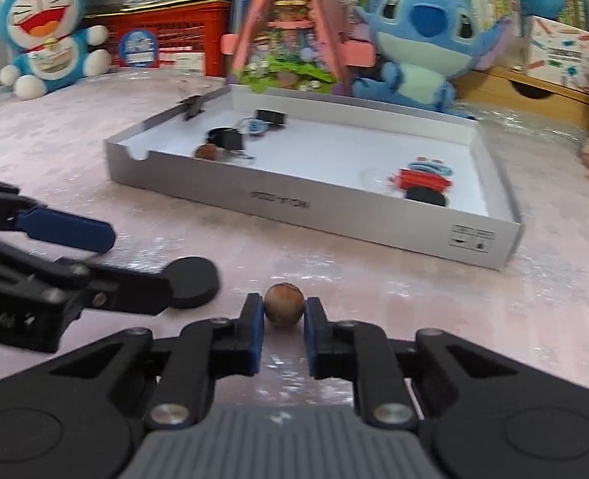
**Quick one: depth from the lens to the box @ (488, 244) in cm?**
21.3 cm

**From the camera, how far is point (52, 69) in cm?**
55.5 cm

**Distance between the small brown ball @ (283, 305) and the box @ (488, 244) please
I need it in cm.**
14.0 cm

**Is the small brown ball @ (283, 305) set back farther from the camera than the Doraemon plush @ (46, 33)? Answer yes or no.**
no

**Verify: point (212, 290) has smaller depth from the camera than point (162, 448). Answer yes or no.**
no

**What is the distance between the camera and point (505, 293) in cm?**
20.4 cm

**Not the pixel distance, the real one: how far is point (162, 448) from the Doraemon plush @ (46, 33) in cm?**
74.4 cm

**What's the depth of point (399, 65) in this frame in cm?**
44.2 cm

